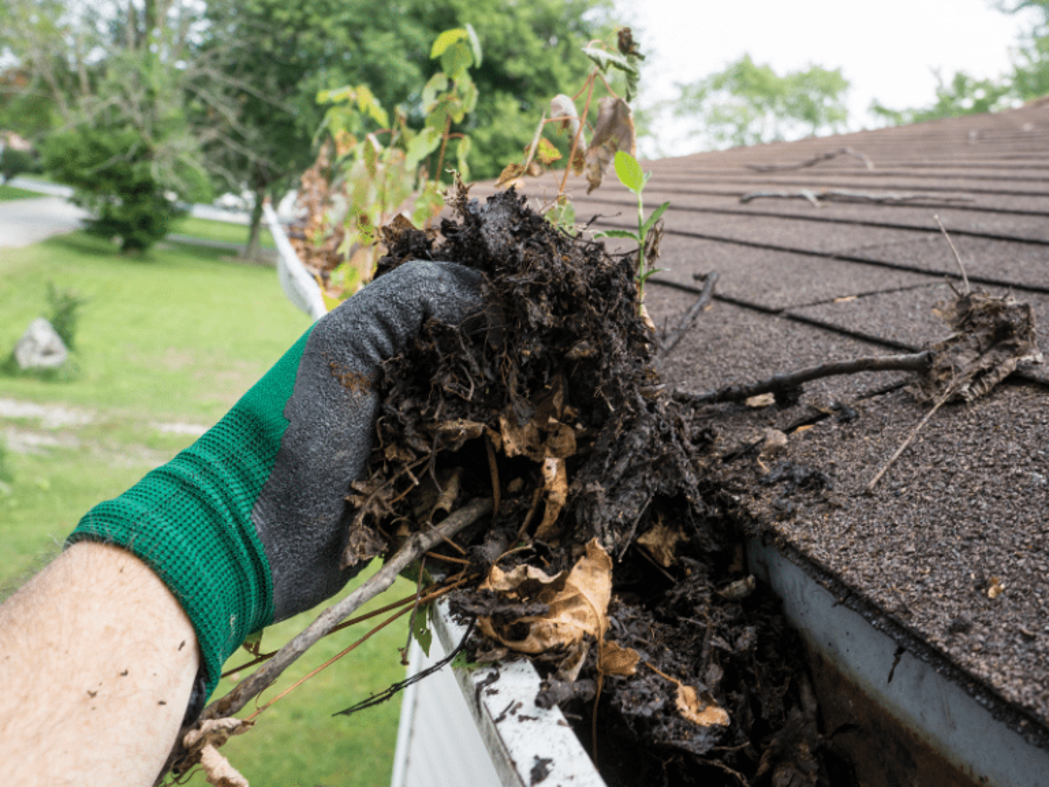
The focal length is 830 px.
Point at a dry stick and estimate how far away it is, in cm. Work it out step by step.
Location: (346, 608)
Edges: (204, 720), (491, 502)
Apparent size = √((491 - 204)² + (720 - 502)²) = 360 px
Physical size ≈ 13.1 cm
Distance from the camera = focal length · physical size / apparent size = 830 · 13.1 / 360 = 30.2 cm
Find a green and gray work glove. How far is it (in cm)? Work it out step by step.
Location: (277, 470)
Edges: (191, 704), (437, 265)
Apparent size = √((437 - 191)² + (704 - 265)²) = 503 px
Physical size ≈ 19.6 cm
Distance from the camera = focal length · physical size / apparent size = 830 · 19.6 / 503 = 32.3 cm
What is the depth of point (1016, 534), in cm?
26.9
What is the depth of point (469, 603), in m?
0.290
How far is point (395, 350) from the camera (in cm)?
33.3
